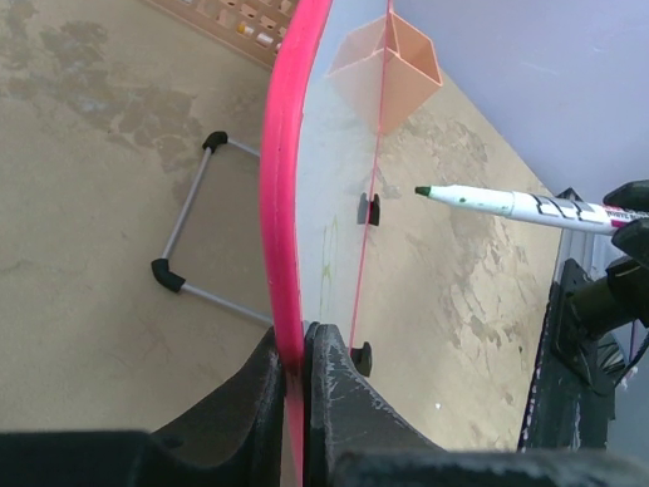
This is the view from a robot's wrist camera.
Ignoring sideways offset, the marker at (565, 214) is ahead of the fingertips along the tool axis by 5.5 centimeters.
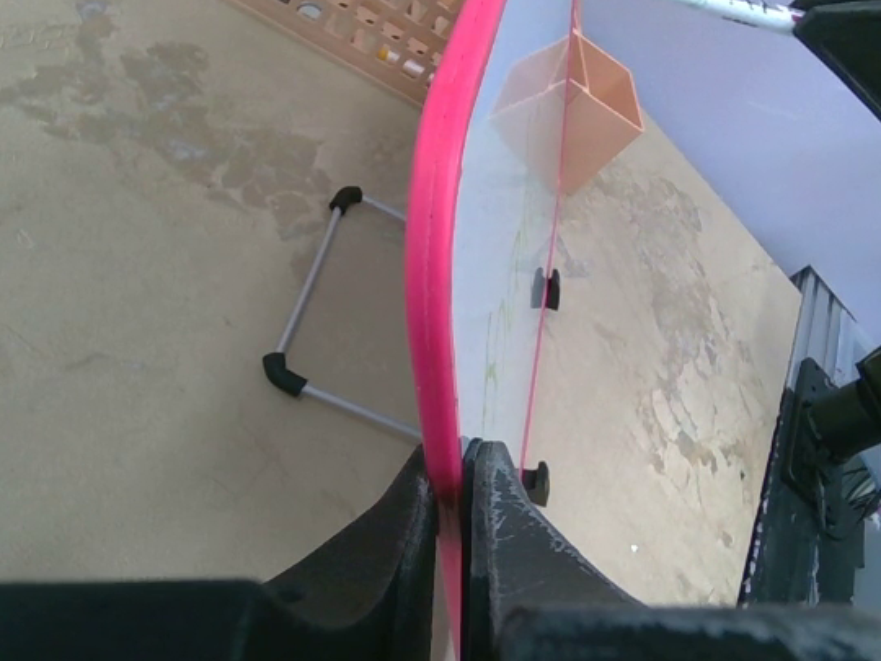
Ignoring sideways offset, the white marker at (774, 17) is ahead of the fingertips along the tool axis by 20.8 centimeters.
